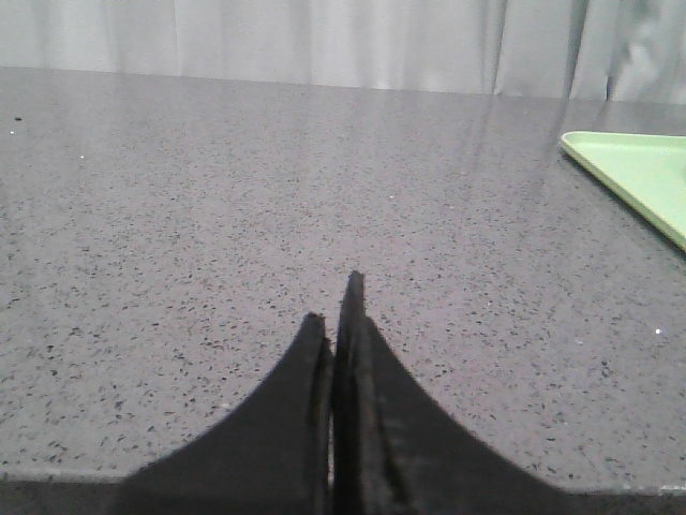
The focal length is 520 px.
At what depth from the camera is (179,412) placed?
0.198 m

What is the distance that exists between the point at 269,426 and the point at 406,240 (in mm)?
266

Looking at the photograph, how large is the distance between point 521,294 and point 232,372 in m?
0.158

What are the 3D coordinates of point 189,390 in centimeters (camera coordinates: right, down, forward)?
(-6.1, 6.2, 20.9)

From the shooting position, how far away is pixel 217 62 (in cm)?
73.9

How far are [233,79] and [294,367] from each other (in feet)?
2.345

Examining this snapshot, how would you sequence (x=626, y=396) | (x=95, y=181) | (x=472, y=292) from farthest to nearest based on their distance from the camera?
(x=95, y=181) > (x=472, y=292) > (x=626, y=396)

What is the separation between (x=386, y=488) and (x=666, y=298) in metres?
0.279

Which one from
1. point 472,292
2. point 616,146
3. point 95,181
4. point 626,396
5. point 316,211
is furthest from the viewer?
point 616,146

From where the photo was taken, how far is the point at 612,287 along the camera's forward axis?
29.5cm

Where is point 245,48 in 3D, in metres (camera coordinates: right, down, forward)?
(-0.135, -0.255, 0.730)

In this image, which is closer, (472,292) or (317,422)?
(317,422)

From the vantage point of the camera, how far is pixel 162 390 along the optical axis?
0.208 meters

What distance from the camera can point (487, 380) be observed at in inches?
8.75

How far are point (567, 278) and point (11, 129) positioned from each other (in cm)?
49.5

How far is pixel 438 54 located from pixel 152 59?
39.8 centimetres

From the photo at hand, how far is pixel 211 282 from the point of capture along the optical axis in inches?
10.93

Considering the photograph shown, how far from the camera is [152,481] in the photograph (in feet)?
0.188

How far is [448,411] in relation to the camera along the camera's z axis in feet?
0.675

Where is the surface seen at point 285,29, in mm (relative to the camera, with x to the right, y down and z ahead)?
(-79, -278, 720)

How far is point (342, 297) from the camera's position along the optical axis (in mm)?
272

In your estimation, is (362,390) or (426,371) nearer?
(362,390)

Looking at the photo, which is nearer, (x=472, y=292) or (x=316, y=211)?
(x=472, y=292)
